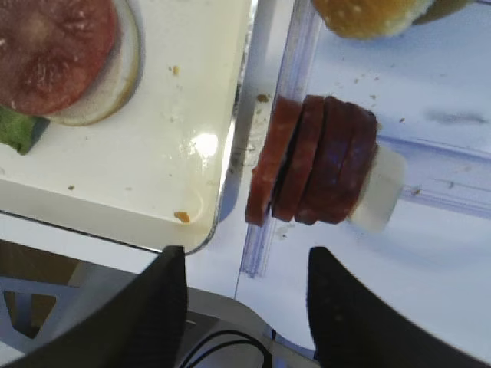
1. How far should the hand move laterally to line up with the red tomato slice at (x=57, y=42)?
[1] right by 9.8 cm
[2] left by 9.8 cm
2
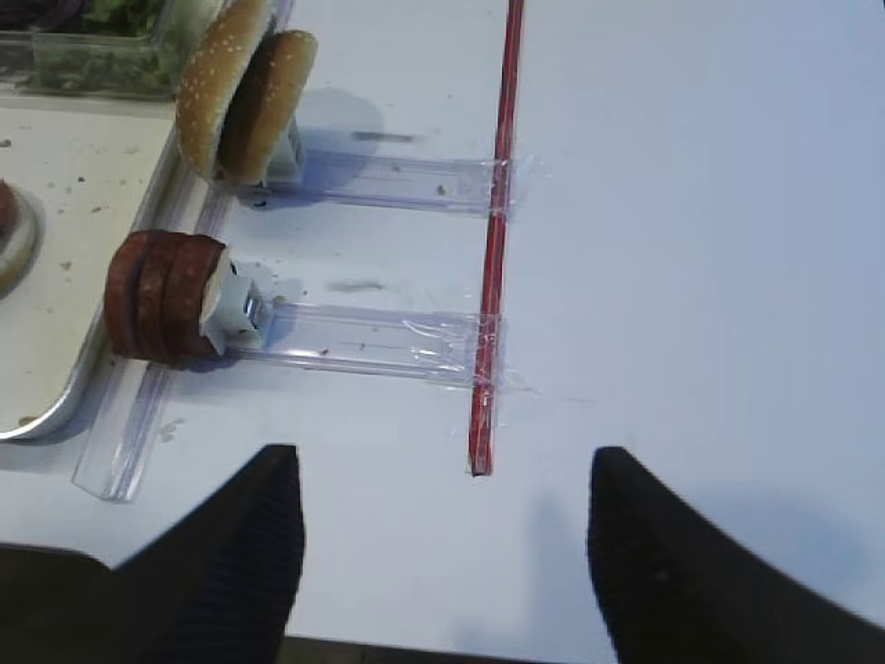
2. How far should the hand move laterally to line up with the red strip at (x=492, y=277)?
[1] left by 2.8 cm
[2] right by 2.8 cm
2
